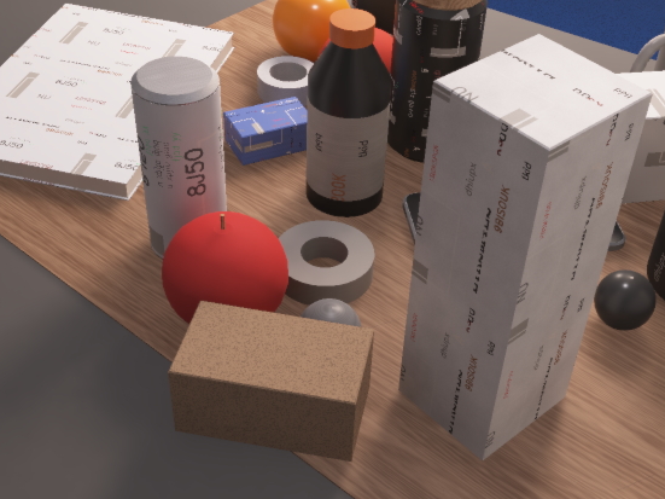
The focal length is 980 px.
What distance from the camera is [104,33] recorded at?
88.0cm

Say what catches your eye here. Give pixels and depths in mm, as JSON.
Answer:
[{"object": "can", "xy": [179, 144], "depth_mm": 606}, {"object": "box", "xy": [513, 235], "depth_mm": 454}, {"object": "bottle", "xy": [348, 119], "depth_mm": 666}]

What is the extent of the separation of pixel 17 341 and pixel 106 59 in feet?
1.030

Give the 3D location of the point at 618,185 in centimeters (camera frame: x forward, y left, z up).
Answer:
(48.1, -14.2, 3.2)

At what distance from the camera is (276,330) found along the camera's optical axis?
0.558 m

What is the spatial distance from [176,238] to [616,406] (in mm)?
287

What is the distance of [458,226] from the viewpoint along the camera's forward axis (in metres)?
0.483

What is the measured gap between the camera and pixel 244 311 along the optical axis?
570 millimetres

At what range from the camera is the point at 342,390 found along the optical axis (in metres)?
0.525

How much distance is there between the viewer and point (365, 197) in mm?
713

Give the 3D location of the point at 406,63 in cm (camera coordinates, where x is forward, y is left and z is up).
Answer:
(72.4, -5.4, 13.6)

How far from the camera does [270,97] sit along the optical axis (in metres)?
0.827

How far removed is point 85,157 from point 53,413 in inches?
9.12

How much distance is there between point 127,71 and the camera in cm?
83.3
